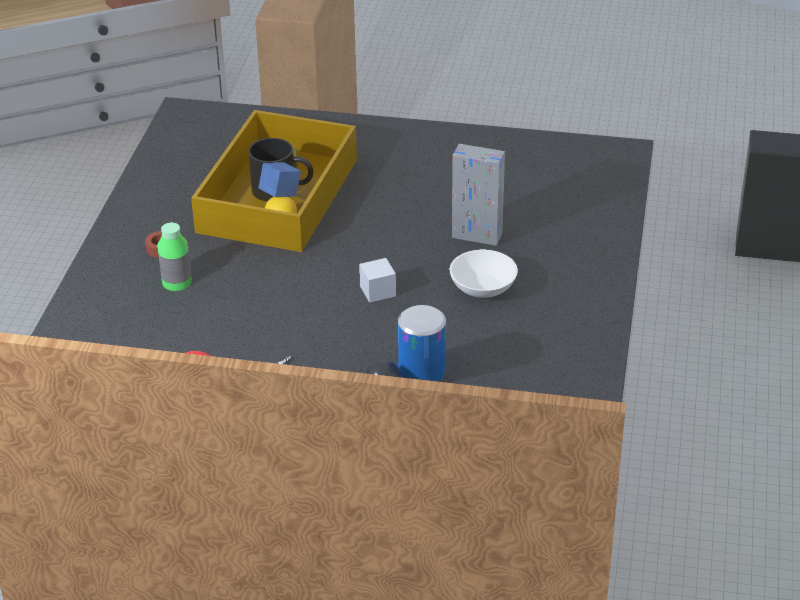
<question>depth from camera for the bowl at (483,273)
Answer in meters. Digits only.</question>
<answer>2.82</answer>
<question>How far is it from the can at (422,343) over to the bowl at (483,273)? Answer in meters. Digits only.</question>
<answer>0.32</answer>
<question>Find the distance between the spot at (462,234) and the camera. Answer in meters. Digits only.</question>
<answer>2.90</answer>
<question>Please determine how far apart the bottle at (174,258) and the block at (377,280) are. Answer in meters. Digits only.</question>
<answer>0.34</answer>
